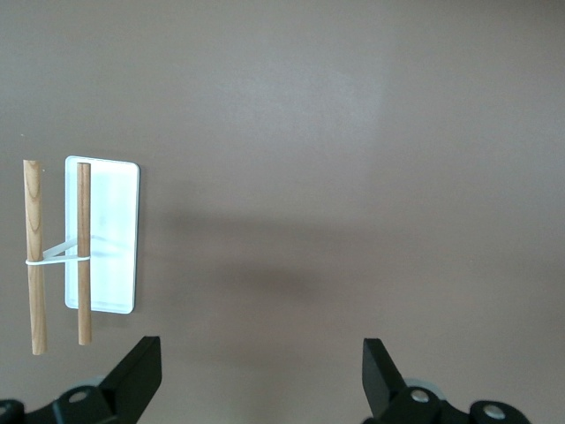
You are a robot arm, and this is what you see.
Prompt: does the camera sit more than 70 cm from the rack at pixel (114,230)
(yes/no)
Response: no

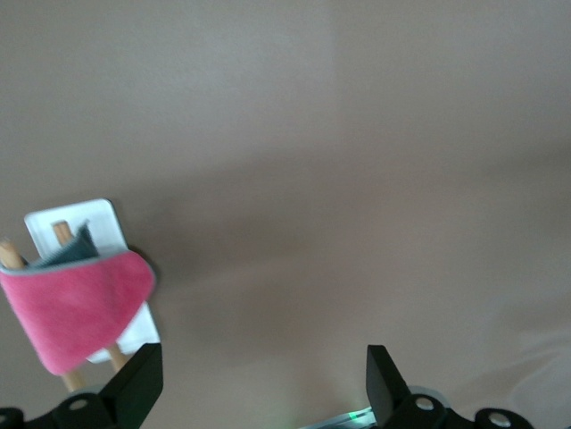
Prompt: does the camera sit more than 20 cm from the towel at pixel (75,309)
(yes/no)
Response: yes

